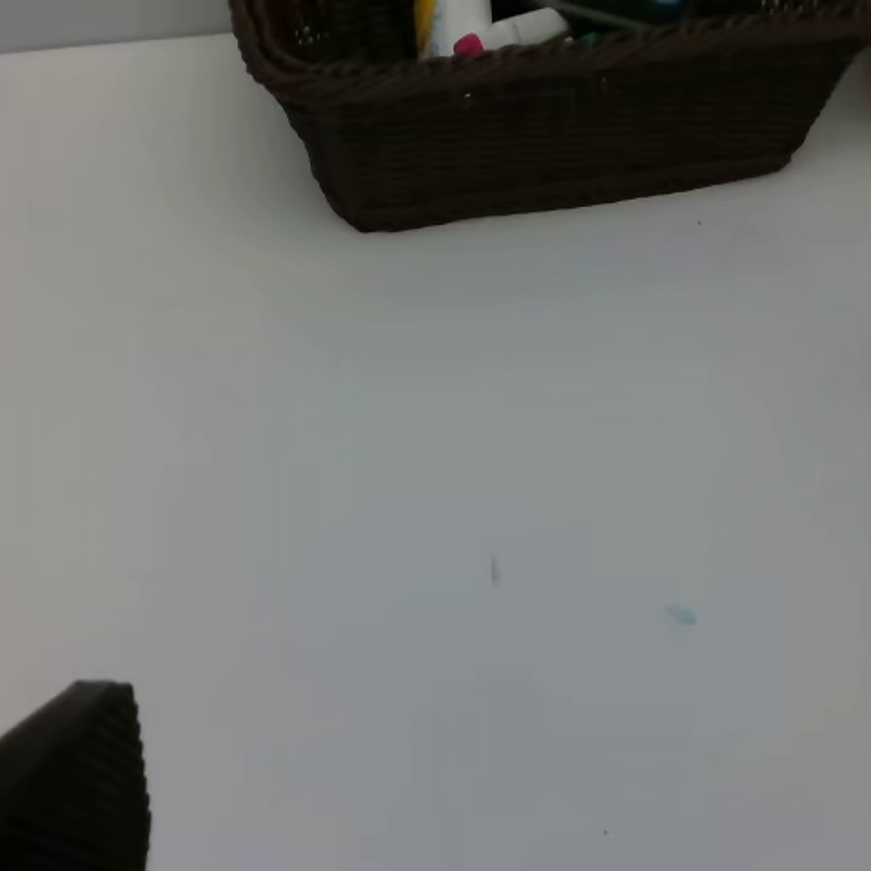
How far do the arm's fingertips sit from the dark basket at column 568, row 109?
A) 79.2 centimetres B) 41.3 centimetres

B

